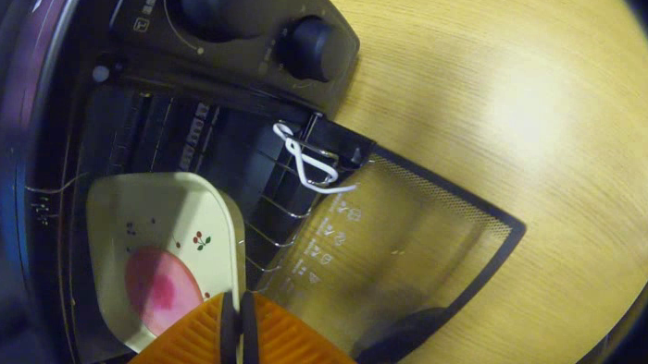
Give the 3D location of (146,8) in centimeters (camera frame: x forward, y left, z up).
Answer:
(6.1, 4.5, 5.7)

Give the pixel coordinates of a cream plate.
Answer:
(154,220)

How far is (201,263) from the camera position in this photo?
15.7 centimetres

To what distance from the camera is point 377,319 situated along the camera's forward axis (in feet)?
0.76

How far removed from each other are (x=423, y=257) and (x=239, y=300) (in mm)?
142

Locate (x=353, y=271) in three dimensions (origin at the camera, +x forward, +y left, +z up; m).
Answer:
(0.237, -0.027, -0.083)

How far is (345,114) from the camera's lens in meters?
0.23

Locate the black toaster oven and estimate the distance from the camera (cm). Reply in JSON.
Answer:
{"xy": [154, 45], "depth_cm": 7.1}

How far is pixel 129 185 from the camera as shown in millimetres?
166

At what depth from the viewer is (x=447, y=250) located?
20.9 centimetres

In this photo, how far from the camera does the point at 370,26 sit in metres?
0.21

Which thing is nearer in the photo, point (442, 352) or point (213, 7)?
point (213, 7)

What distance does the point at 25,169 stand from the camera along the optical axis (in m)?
0.06

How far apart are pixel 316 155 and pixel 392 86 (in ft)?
0.32

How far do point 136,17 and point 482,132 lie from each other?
0.21 metres

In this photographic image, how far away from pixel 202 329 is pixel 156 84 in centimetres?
11.0

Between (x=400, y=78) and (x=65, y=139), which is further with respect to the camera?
(x=400, y=78)

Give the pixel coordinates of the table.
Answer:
(514, 63)

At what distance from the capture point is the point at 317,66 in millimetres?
131

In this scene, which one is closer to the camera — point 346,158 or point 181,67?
point 181,67
